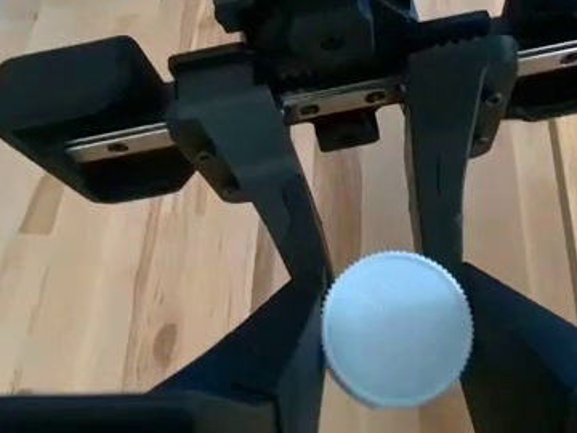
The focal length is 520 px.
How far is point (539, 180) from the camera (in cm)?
45.0
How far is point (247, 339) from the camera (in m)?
0.072
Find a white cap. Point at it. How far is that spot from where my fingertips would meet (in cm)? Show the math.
Where the fingertips would meet: at (394, 285), depth ≈ 10.9 cm
White cap: at (399, 327), depth ≈ 8.9 cm
Forward = object depth − fingertip depth = 8.9 − 10.9 = -2.0 cm
Right of the fingertips ≈ -0.1 cm
Down from the fingertips ≈ 0.4 cm
Straight-line distance = √(forward² + right² + down²) = √((-2.0)² + (-0.1)² + 0.4²) = 2.0 cm
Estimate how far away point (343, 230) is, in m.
0.440
